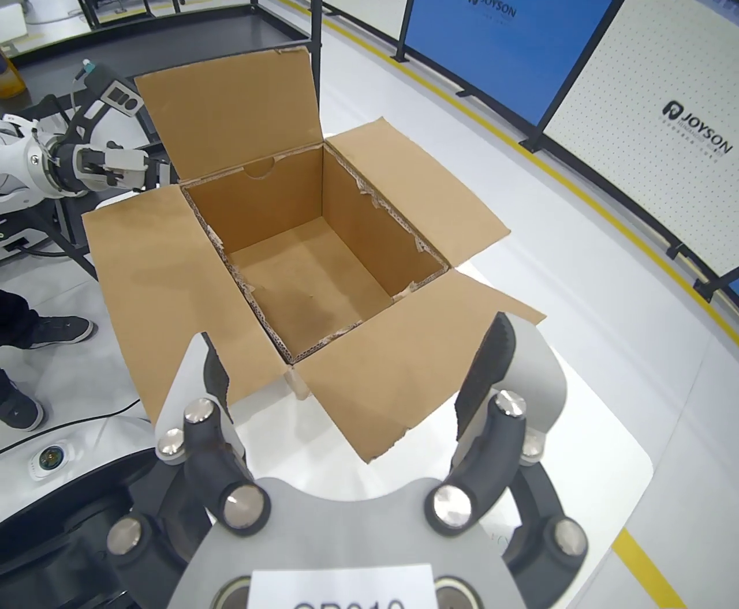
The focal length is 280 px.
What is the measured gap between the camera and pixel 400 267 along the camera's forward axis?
0.43 metres

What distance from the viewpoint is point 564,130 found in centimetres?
177.4

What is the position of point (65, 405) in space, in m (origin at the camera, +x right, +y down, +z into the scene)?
(-0.962, 0.295, 0.856)

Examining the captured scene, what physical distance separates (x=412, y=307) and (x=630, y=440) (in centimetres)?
47.4

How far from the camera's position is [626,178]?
1.62m

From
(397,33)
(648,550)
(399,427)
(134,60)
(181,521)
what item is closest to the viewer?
(181,521)

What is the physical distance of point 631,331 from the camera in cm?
133.8

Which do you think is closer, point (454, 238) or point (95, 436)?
point (454, 238)

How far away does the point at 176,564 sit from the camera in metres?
0.06

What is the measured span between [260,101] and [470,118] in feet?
7.60

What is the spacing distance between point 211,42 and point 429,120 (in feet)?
5.83

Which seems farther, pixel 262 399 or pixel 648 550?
pixel 648 550

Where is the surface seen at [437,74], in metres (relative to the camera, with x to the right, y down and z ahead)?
(0.697, -2.168, 2.341)

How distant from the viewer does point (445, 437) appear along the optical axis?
41.4 cm

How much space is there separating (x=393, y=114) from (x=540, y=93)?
104.4 centimetres

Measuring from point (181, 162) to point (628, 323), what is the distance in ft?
6.31

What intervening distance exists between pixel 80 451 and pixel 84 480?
5.7cm

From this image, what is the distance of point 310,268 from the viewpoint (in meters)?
0.51

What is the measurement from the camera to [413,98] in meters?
2.08

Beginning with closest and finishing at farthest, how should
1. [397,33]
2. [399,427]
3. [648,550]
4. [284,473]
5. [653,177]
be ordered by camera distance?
[399,427] < [284,473] < [648,550] < [653,177] < [397,33]

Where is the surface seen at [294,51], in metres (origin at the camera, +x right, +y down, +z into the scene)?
(-0.092, -0.366, 0.356)

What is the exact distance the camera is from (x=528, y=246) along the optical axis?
59.39 inches
